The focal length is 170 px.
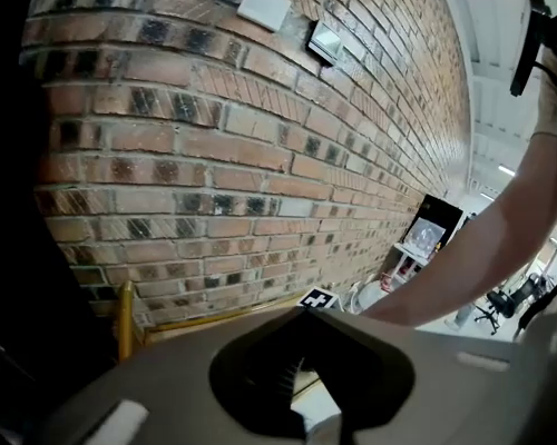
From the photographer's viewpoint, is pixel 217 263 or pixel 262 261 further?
pixel 262 261

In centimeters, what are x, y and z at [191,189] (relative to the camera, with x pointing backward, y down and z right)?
(-32.3, -6.6, -17.6)

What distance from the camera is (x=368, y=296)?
42.96 inches

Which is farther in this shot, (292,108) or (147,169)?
(292,108)

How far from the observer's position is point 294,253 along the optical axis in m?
0.58

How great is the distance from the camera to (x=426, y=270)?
0.623 ft

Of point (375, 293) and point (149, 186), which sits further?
point (375, 293)

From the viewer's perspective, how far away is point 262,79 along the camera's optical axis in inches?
10.76

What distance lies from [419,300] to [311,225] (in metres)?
0.40

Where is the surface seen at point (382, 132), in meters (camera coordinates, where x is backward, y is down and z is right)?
(-0.497, -0.329, 0.365)

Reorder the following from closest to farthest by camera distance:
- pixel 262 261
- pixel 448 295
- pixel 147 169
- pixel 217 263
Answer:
1. pixel 448 295
2. pixel 147 169
3. pixel 217 263
4. pixel 262 261

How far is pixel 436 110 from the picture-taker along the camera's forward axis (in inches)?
23.95

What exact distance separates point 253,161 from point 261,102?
12.2cm

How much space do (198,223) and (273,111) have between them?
0.942 feet

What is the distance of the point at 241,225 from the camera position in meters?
0.42

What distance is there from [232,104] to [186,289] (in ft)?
1.53

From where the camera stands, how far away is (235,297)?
542mm

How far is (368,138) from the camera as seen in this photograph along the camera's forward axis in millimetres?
478

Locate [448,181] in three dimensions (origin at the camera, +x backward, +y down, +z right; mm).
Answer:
(-1423, -523, 2036)

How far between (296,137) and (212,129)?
18.9 centimetres

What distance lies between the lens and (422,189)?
0.99 metres

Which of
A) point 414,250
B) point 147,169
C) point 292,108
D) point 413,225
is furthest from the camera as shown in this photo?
point 413,225

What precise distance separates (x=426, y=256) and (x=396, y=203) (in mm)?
589
